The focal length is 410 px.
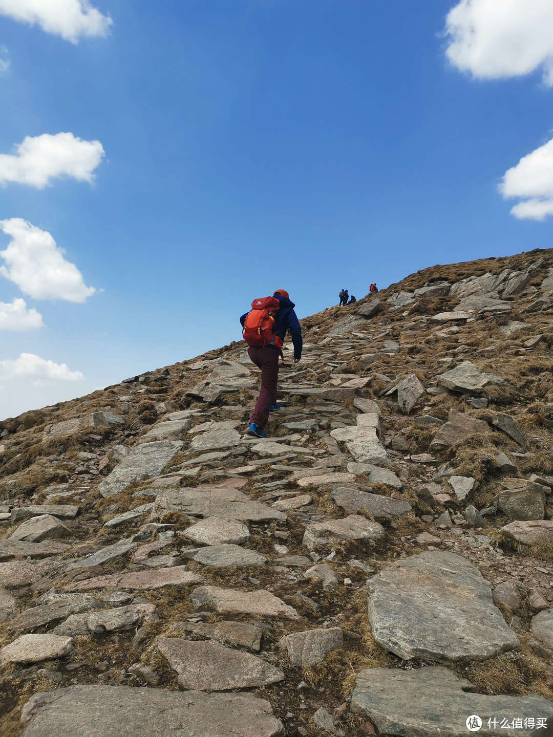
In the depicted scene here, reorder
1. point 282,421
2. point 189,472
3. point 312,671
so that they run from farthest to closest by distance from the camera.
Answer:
point 282,421 → point 189,472 → point 312,671

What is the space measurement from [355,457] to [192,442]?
4.17 meters

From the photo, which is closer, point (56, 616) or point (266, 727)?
point (266, 727)

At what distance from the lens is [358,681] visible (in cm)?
312

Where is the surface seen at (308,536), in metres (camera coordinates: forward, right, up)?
(5.50, 0.42, -2.23)

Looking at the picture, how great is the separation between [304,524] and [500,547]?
2.55 m

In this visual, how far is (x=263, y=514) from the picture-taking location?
20.4 feet

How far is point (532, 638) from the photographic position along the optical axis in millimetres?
3729

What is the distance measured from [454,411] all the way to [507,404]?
1464mm

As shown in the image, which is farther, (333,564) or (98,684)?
(333,564)

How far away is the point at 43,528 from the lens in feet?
22.1

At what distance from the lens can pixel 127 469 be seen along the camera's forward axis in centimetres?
914

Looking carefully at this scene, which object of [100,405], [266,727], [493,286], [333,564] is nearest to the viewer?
[266,727]

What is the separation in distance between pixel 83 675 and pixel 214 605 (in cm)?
122

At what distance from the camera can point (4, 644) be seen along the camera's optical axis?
3686mm

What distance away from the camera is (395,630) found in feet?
11.9

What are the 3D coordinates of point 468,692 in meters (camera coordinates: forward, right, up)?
(2.99, 1.39, -2.34)

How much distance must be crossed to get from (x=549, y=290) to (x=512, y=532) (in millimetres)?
20996

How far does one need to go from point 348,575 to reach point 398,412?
6797 mm

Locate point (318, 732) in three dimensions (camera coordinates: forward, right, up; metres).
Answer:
(2.75, 0.28, -2.42)

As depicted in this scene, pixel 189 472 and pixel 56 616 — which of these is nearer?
pixel 56 616

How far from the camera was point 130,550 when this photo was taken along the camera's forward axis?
18.1 feet

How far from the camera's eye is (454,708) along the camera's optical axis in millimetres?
2773
